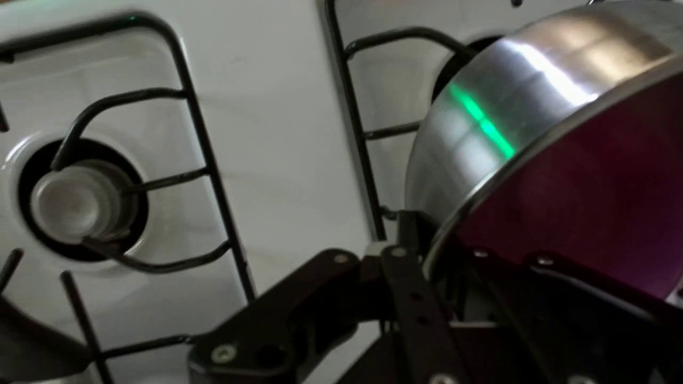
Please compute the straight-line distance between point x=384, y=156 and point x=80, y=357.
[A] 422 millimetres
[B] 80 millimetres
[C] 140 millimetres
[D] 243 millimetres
D
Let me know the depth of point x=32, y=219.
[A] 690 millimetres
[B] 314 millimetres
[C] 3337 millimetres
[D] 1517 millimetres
B
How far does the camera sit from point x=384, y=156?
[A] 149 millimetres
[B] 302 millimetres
B
